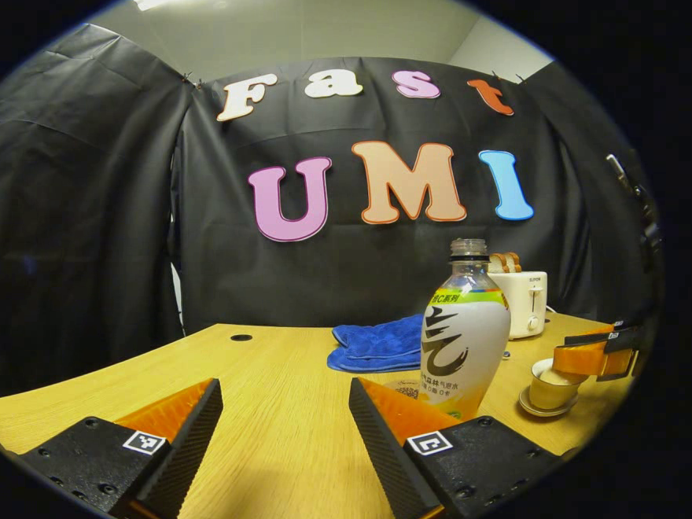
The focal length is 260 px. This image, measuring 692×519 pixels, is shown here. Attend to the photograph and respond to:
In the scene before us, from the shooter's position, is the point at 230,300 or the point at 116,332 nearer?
the point at 116,332

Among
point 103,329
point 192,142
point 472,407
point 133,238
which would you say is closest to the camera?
point 472,407

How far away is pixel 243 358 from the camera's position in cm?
44.8

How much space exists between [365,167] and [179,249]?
71.4 centimetres

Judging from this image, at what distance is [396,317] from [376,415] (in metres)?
0.73

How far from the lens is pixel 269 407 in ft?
0.89

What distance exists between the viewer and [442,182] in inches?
30.60

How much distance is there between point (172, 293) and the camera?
718 mm

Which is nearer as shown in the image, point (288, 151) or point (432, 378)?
point (432, 378)

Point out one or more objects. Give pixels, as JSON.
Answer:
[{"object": "teacup", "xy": [553, 388]}]

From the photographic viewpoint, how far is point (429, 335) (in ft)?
0.52

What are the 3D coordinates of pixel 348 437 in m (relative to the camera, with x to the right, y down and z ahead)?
(0.017, 0.220, 0.214)

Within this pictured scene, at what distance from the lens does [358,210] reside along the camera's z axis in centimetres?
79.2

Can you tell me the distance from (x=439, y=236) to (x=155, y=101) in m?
1.20

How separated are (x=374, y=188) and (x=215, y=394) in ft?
2.50

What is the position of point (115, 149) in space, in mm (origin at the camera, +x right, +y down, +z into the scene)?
(-688, -429, 469)

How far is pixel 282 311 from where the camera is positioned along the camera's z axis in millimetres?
810

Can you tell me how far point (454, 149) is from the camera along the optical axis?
780mm
